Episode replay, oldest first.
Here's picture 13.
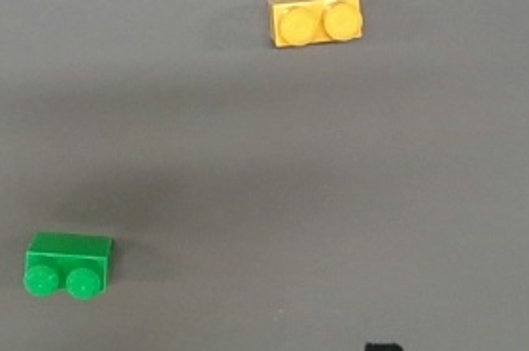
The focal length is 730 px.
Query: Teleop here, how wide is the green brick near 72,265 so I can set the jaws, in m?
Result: That'd be about 0.066m.
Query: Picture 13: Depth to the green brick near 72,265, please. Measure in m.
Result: Maybe 0.568m.
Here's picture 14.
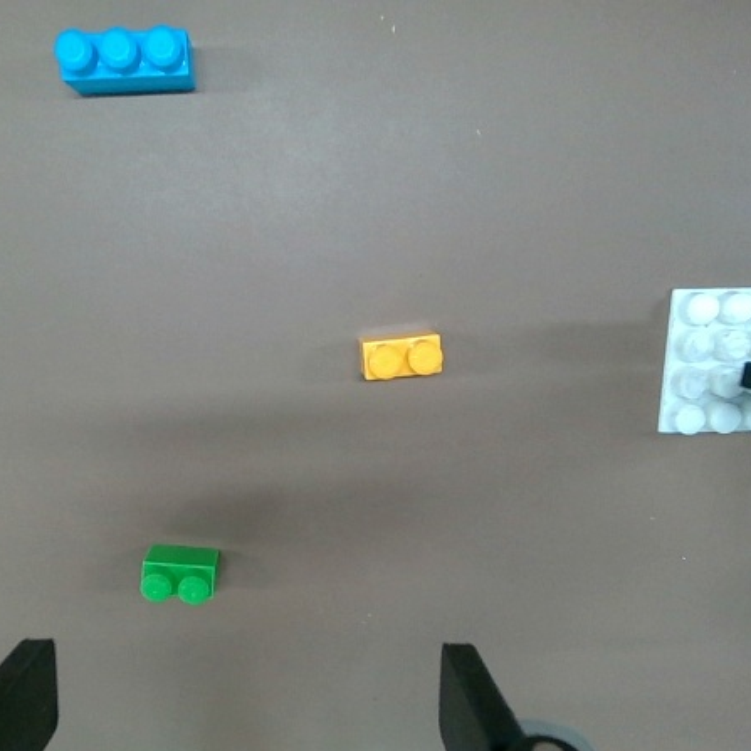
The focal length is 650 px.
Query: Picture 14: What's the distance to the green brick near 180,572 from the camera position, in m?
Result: The camera is 0.568m from the green brick near 180,572.
